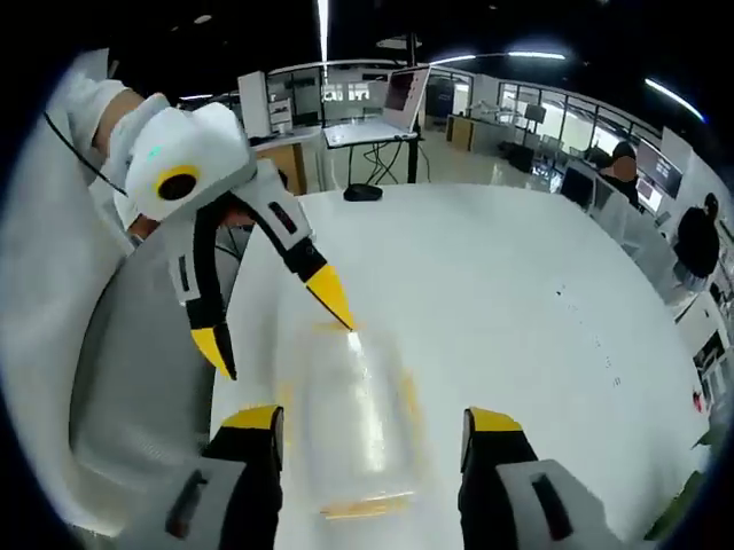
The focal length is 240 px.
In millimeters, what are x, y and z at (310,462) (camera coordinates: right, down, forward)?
(-61, 176, 201)

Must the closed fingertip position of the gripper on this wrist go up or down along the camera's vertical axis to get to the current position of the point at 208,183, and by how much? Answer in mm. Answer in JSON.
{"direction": "up", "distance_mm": 117}

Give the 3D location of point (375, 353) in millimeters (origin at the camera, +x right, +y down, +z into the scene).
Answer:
(8, 75, 295)

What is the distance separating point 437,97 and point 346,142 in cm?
579.6

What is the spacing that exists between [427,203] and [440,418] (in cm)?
50.8

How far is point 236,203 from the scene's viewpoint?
5.59 inches

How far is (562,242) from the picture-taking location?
479 mm

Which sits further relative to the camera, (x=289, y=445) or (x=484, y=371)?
(x=484, y=371)

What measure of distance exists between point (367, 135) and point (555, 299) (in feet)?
2.161

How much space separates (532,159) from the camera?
3.390 meters

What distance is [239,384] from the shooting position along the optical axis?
261 mm

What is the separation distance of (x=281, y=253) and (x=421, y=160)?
3.757 m

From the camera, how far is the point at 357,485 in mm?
185

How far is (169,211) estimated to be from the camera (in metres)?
0.103

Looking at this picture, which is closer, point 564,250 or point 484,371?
point 484,371

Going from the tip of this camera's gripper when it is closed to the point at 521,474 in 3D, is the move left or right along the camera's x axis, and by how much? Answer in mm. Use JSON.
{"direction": "right", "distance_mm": 34}

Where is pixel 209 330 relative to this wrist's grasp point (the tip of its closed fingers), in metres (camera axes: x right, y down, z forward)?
(-0.129, -0.028, 0.021)

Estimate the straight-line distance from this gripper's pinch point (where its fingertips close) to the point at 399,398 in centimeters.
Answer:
14.2

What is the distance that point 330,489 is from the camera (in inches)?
7.11

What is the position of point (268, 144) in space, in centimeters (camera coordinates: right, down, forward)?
(-74.5, -110.9, 144.5)

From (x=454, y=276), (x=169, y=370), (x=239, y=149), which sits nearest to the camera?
(x=239, y=149)

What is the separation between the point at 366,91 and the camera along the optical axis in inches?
163.44

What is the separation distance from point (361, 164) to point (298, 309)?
2.809 meters

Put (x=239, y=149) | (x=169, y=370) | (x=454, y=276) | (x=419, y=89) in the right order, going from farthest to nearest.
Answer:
(x=419, y=89) > (x=454, y=276) > (x=169, y=370) > (x=239, y=149)

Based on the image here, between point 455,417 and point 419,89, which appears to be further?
point 419,89

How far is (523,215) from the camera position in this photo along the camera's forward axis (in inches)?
22.03

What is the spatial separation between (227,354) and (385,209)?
486 mm
